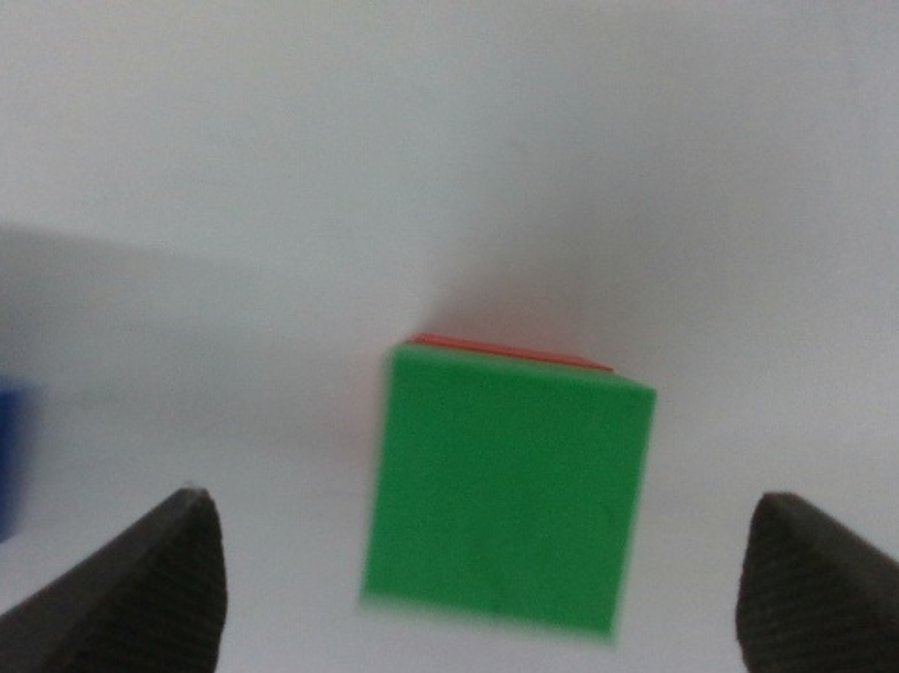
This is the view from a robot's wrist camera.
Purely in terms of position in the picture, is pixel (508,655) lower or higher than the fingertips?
lower
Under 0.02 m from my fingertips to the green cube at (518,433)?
no
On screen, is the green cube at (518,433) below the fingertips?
no
